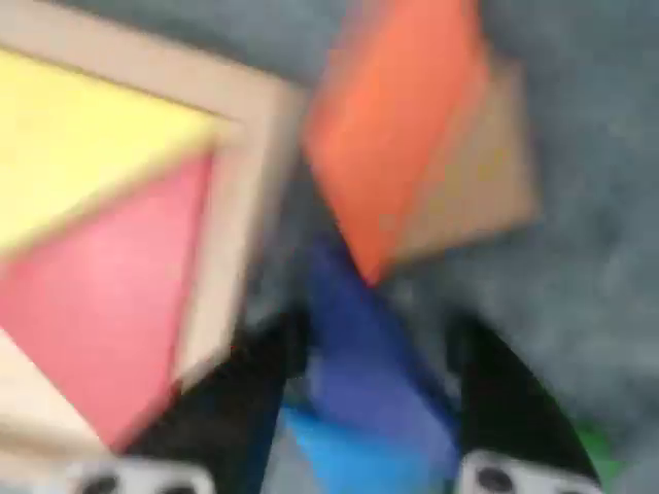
- From the camera, how far is the tray near x=247, y=206?
- 9.8 centimetres
- From the camera, how far is the point at x=426, y=132?
- 9.2 centimetres
- From the camera, how far is the point at x=101, y=440?
- 12.9 centimetres
- From the camera, how far is the point at x=324, y=58?
- 9.5 centimetres
- From the camera, how far is the point at x=584, y=32?
- 9.2 centimetres
- From the camera, how far is the point at x=106, y=20?
- 9.5 centimetres
